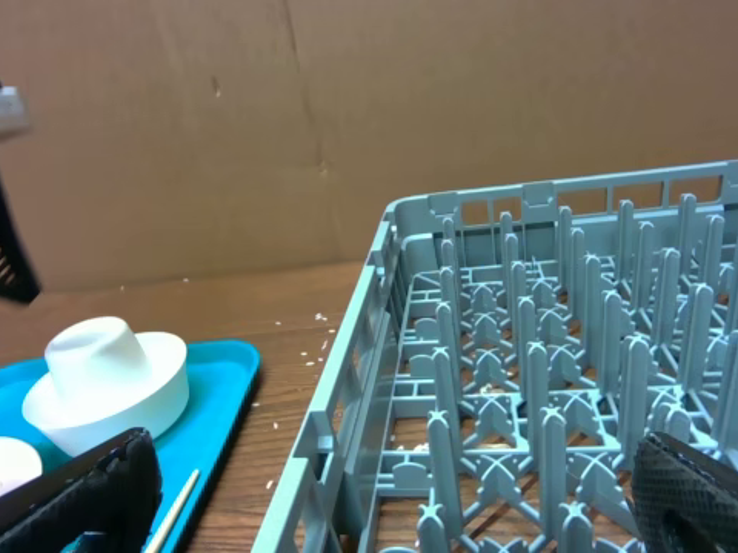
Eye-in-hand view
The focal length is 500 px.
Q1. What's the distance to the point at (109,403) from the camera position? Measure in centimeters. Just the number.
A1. 36.4

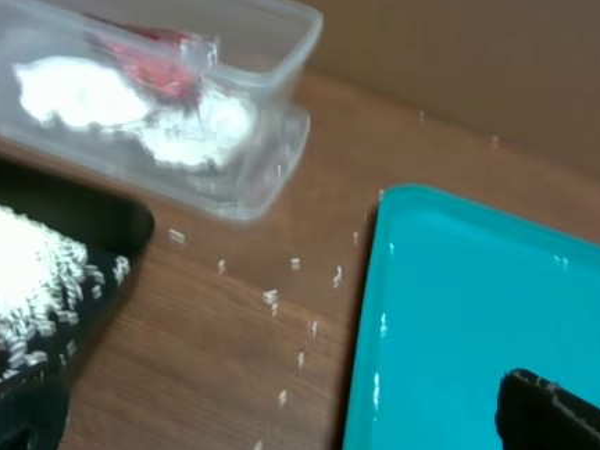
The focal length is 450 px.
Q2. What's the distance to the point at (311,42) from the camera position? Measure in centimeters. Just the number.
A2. 32.8

